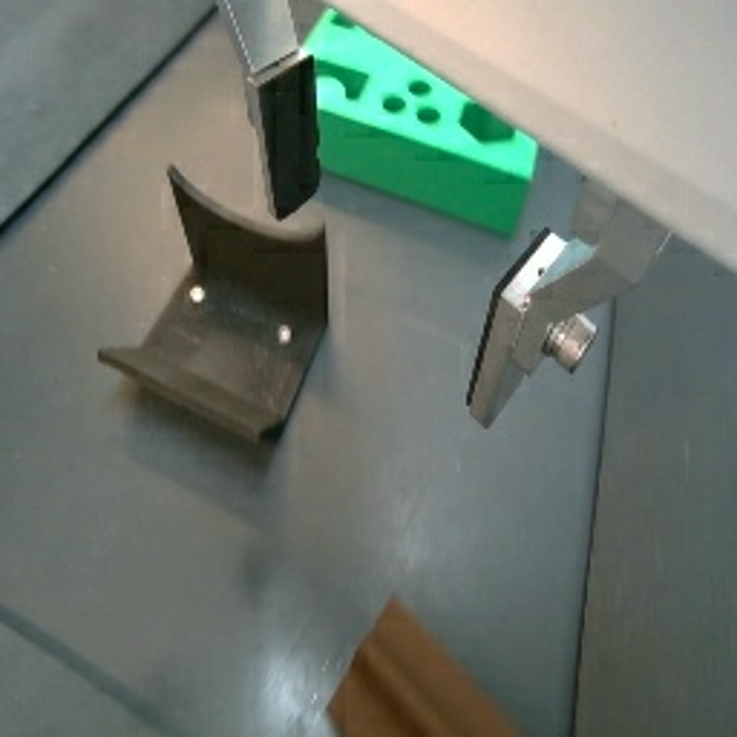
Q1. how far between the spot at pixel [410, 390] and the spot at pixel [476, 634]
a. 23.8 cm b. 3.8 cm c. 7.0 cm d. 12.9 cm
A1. d.

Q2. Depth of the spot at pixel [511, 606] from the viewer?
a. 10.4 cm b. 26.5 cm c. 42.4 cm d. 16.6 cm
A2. b.

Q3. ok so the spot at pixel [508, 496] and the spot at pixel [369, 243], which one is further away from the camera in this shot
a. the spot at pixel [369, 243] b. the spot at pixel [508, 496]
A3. a.

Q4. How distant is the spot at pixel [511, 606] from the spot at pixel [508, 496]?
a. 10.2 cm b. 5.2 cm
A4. b.

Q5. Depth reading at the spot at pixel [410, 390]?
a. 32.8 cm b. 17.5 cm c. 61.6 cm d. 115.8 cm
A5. a.

